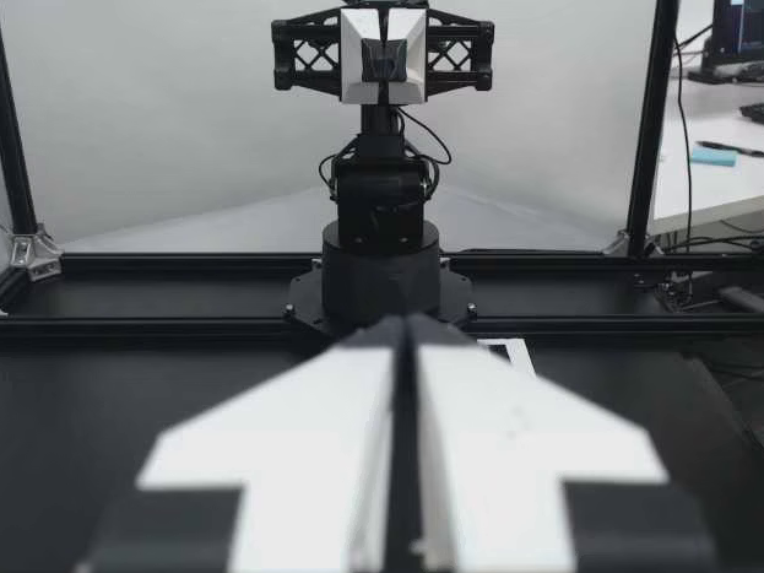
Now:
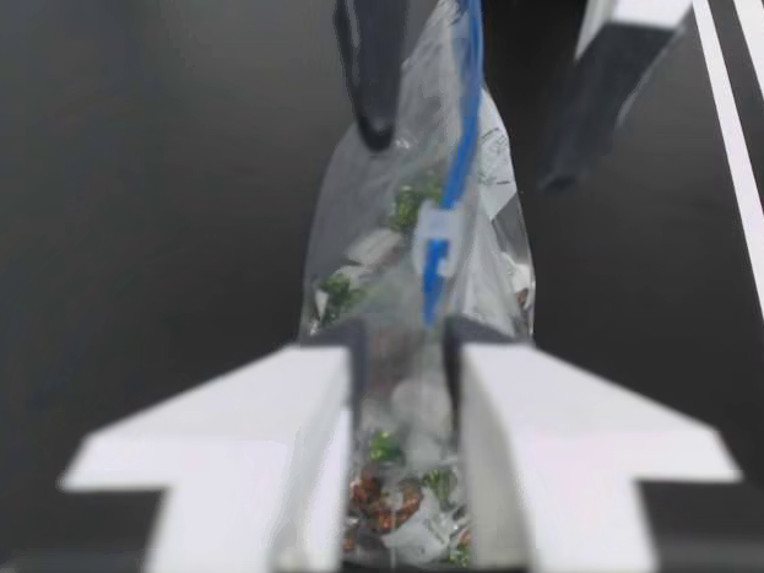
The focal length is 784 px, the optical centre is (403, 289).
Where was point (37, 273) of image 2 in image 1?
out of view
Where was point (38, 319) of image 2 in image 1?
out of view
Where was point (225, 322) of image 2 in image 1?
out of view
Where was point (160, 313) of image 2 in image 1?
out of view
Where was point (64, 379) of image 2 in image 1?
out of view
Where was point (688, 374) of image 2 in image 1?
out of view
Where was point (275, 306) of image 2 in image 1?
out of view
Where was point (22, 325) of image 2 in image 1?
out of view
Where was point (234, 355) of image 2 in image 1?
out of view
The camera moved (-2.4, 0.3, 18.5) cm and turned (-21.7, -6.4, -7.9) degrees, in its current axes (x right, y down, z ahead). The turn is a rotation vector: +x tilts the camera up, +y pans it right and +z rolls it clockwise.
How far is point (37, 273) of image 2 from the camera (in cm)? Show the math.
Match in image 1: out of view, so can't triangulate
Depth by eye ≈ 32.8 cm
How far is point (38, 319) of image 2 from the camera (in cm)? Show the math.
Match in image 1: out of view, so can't triangulate
Depth by eye ≈ 31.2 cm
